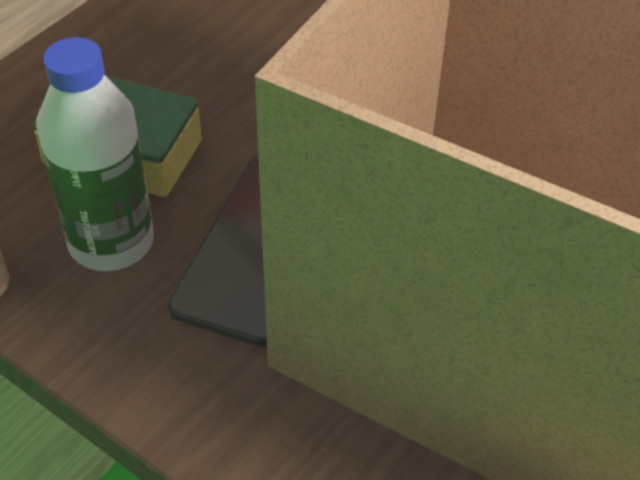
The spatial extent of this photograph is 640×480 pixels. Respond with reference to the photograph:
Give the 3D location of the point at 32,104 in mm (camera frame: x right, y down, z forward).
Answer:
(-204, -96, 766)

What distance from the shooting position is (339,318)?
55.0cm

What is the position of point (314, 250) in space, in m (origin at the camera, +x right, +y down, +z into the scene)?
(-0.003, 0.005, 0.520)

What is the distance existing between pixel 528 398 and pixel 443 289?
0.234 ft

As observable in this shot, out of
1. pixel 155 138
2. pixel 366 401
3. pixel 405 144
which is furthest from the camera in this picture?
pixel 155 138

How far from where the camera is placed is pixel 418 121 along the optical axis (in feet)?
2.192

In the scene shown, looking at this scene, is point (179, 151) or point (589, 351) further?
point (179, 151)

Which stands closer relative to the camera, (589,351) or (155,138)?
(589,351)

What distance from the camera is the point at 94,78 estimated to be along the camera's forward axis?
573mm

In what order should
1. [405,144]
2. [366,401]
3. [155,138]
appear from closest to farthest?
[405,144] < [366,401] < [155,138]

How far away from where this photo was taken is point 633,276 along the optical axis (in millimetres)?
419

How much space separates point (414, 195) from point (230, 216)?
0.253 metres

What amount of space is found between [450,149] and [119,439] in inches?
10.71

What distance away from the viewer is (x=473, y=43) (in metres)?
0.639

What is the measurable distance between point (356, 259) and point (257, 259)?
0.167 metres

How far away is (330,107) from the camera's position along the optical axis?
445mm

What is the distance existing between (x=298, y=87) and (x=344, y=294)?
12.3 cm

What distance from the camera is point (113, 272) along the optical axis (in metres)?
0.668

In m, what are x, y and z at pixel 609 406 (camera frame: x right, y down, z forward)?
(0.129, 0.074, 0.482)

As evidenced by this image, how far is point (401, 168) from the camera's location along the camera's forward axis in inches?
17.61

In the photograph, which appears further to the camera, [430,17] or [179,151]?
[179,151]

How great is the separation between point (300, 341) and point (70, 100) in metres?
0.179

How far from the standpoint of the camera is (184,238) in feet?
2.252
